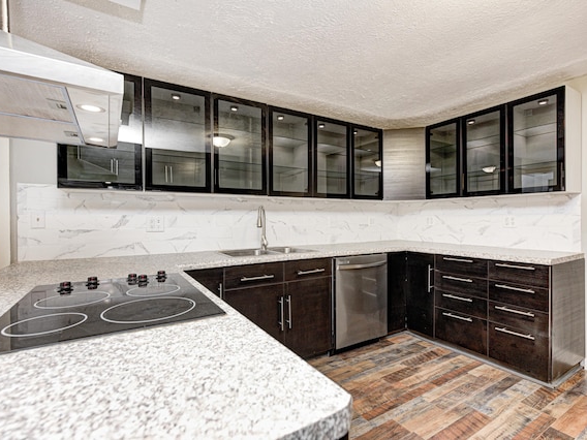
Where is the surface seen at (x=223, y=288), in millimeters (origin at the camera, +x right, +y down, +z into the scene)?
(-501, 494, 2264)

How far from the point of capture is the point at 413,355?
8.97 ft

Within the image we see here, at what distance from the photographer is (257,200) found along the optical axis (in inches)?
122

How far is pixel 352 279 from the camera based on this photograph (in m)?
2.84

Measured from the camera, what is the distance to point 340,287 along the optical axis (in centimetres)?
277

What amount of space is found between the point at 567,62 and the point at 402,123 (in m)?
1.55

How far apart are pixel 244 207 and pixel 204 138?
2.55 feet

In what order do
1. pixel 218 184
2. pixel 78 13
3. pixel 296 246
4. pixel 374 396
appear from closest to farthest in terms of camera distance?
pixel 78 13 < pixel 374 396 < pixel 218 184 < pixel 296 246

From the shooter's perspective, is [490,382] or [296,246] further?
[296,246]

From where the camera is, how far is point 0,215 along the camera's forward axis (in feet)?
7.04

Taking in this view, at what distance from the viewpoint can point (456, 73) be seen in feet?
7.69

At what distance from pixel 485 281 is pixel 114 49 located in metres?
3.19

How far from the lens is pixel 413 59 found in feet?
6.98

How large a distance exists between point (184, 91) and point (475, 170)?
2.67 m

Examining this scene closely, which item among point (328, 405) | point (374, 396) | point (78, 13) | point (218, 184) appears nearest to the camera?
point (328, 405)

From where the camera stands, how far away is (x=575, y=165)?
2.43m

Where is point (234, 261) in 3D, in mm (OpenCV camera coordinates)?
(-432, 305, 2294)

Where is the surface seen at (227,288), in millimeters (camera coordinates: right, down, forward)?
(-474, 498, 2281)

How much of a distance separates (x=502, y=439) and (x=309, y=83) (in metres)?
2.65

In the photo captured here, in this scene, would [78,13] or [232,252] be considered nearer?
[78,13]

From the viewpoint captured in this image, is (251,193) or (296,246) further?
(296,246)

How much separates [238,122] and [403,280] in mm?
2224

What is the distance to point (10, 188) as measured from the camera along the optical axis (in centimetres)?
223
